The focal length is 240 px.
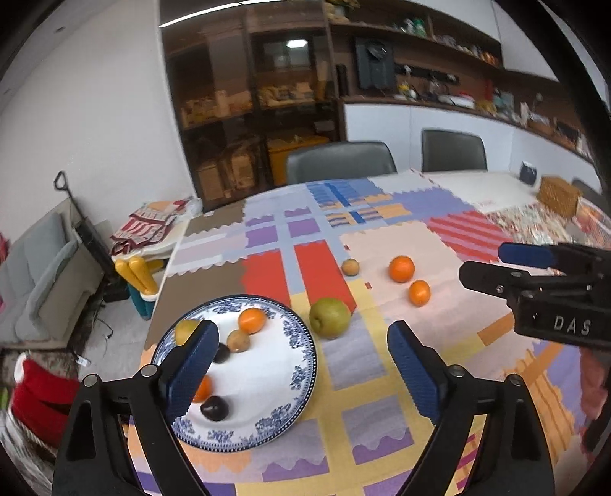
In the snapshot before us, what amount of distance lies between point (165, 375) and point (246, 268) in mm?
334

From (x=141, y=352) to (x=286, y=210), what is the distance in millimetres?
1235

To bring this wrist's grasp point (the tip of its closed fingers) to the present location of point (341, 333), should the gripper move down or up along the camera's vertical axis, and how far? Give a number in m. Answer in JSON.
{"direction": "down", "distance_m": 0.051}

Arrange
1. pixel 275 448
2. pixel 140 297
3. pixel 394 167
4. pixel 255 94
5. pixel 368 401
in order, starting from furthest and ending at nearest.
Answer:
pixel 140 297, pixel 255 94, pixel 394 167, pixel 368 401, pixel 275 448

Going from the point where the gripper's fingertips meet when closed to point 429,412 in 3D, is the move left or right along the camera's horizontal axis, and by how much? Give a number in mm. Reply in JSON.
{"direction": "right", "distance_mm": 45}

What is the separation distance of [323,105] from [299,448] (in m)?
1.439

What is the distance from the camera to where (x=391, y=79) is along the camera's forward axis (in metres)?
1.123

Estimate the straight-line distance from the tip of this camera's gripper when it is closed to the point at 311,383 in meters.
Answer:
0.123

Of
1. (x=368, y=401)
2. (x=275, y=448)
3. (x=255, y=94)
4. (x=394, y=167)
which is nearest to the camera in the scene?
(x=275, y=448)

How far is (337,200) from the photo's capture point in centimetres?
56.3

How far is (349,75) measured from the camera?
1.139m

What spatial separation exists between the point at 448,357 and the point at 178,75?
4.757ft

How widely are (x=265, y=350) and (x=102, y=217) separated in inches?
74.06

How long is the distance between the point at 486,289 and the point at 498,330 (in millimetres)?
212

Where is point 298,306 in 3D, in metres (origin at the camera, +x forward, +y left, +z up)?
(0.318, 0.006, -0.065)

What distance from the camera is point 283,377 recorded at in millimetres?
229

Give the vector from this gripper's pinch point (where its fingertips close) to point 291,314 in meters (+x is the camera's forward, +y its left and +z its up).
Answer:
(0.158, 0.014, -0.034)

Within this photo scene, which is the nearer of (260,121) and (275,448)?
(275,448)

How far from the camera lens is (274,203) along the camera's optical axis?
589 mm

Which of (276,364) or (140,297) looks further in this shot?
(140,297)

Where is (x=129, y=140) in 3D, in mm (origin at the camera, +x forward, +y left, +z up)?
(1076, 1136, 783)

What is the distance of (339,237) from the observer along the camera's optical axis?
436 millimetres

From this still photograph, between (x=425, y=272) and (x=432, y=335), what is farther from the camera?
(x=425, y=272)

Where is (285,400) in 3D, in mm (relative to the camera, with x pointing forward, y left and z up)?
(206, 18, -141)

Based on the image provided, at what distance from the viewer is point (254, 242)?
0.460 meters

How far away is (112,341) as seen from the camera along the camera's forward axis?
3.656 ft

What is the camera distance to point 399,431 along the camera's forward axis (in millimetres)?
169
